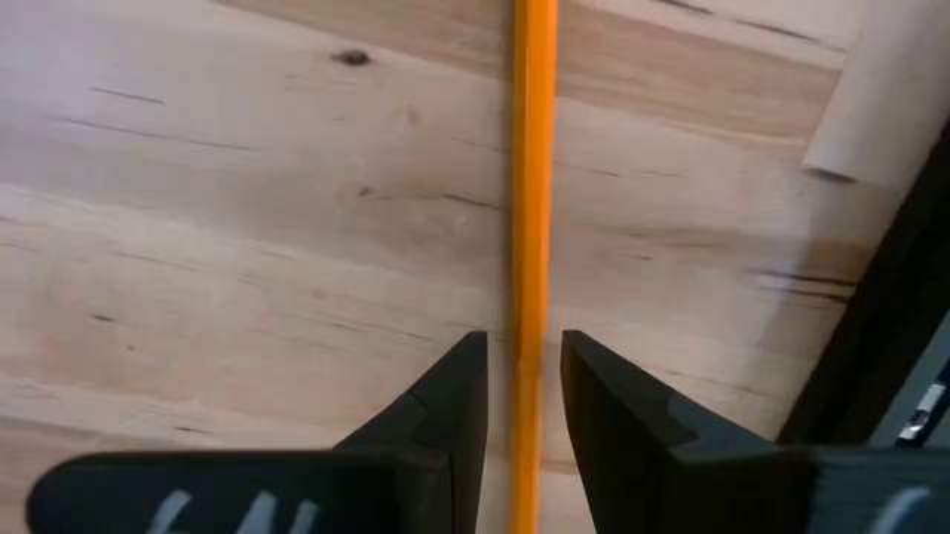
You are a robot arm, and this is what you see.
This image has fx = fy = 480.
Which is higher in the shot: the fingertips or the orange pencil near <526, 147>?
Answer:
In the shot, the orange pencil near <526, 147> appears higher than the fingertips.
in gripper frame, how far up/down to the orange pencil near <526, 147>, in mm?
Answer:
Move 44 mm up.
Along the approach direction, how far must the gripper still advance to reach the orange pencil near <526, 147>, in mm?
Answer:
9 mm in the pointing direction.
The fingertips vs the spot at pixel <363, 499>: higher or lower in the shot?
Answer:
The fingertips are higher in the shot.
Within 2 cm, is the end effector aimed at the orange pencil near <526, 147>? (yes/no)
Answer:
No
